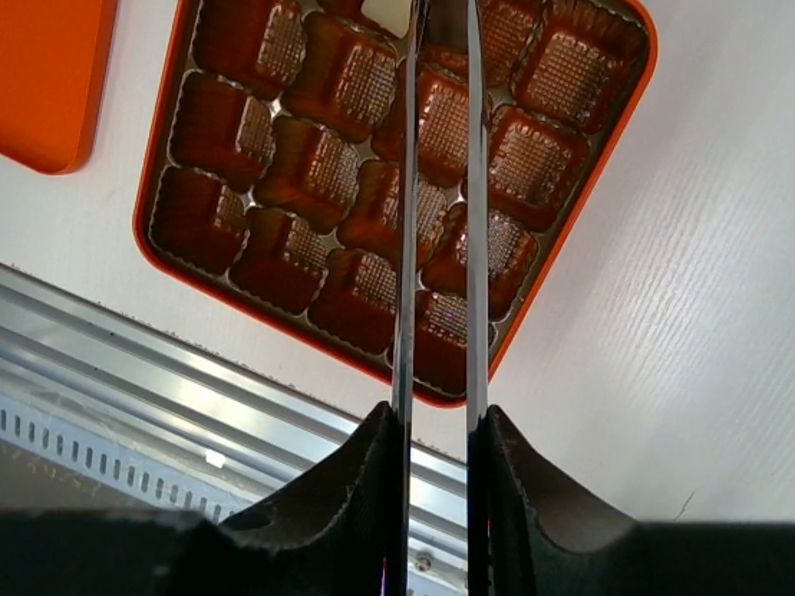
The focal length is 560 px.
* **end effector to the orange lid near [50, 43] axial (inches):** 9.0
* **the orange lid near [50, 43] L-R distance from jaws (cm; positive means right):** -21.0
